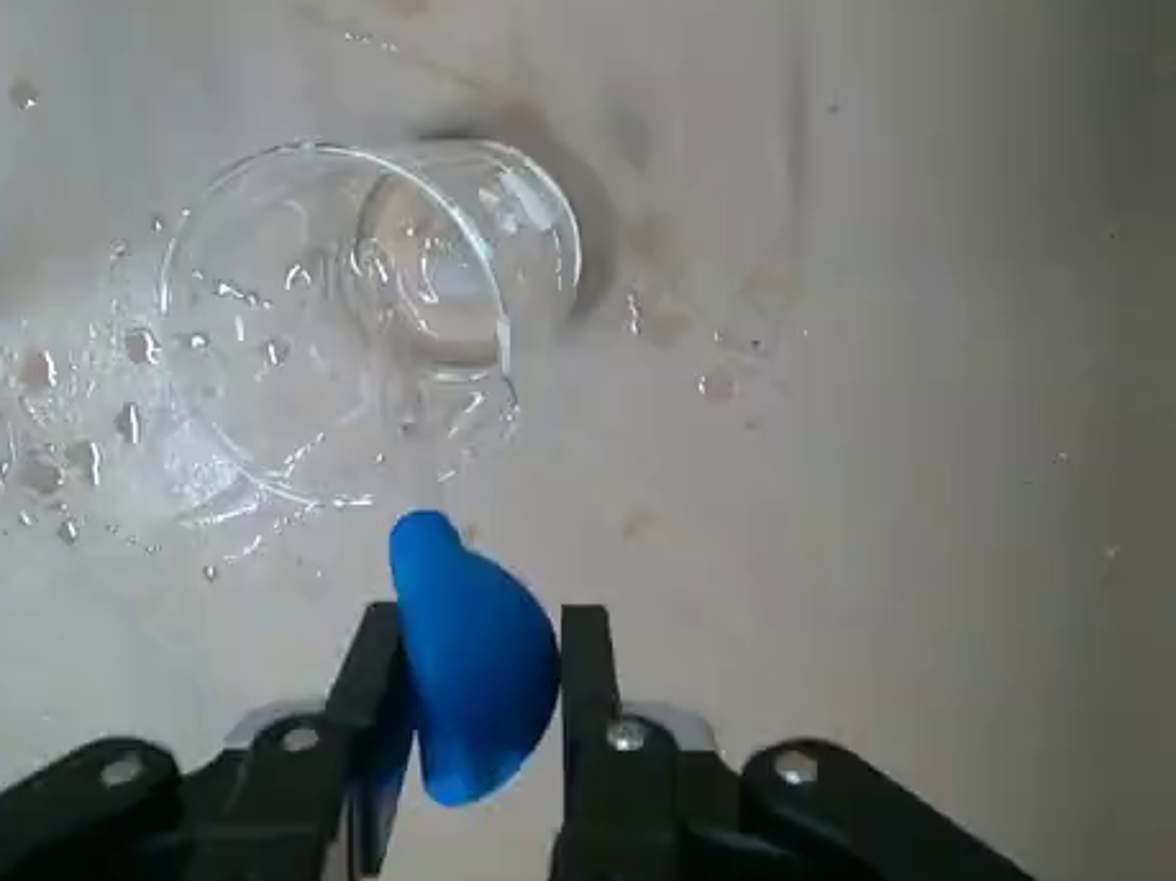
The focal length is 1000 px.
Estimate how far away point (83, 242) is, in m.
0.387
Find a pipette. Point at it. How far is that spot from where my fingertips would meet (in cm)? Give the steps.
Where the fingertips would meet: pixel (489, 651), depth ≈ 15.6 cm
Pipette: pixel (470, 659), depth ≈ 13.6 cm
Forward = object depth - fingertip depth = 13.6 - 15.6 = -2.0 cm
Right of the fingertips ≈ -0.2 cm
Down from the fingertips ≈ -0.6 cm
Total distance = √(forward² + right² + down²) = √((-2.0)² + (-0.2)² + (-0.6)²) = 2.1 cm
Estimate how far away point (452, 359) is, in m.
0.366
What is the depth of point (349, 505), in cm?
38.7
